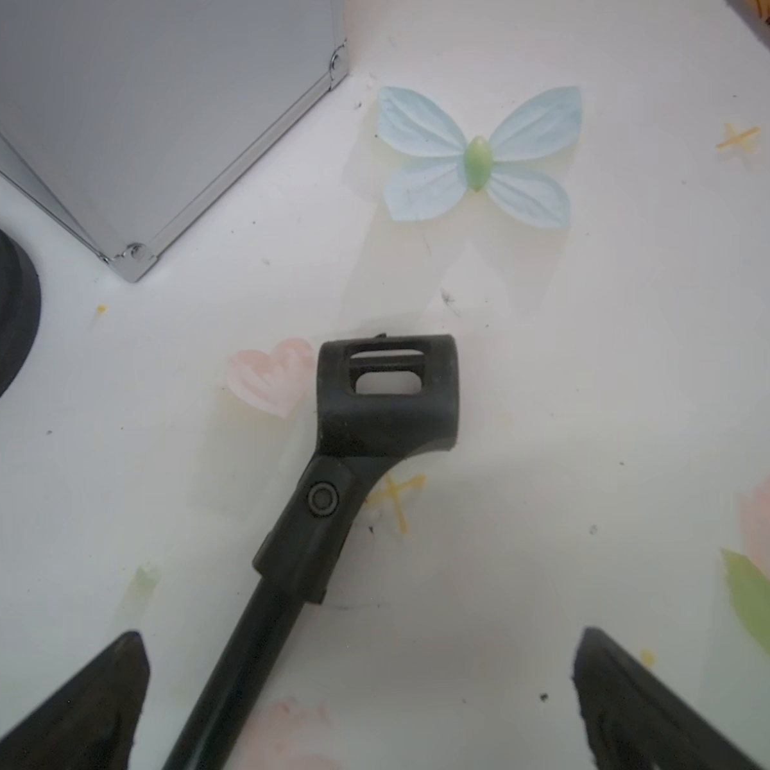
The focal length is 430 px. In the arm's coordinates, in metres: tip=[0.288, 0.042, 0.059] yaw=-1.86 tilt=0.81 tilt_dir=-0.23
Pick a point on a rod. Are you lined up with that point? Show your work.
Rod: pixel (262, 632)
Going straight down, the gripper lands at: (371, 622)
Error right in the image ~ -0.032 m
Error up in the image ~ -0.001 m
Image right, in the arm's axes = (cos(yaw), sin(yaw)) = (cos(-1.86), sin(-1.86)) = (-0.285, -0.958)
Image up, in the arm's axes = (-sin(yaw), cos(yaw)) = (0.958, -0.285)
Move = error right * image right + error up * image up = -0.032 * (-0.285, -0.958) + (-0.001) * (0.958, -0.285) = (0.008, 0.031) m
Target = tip + move = (0.288, 0.042) + (0.008, 0.031) = (0.296, 0.073) m
Distance to move = sqrt(0.008**2 + 0.031**2) = 0.032 m
Lined up (within 0.02 m)? 0.032 >= 0.02, so no
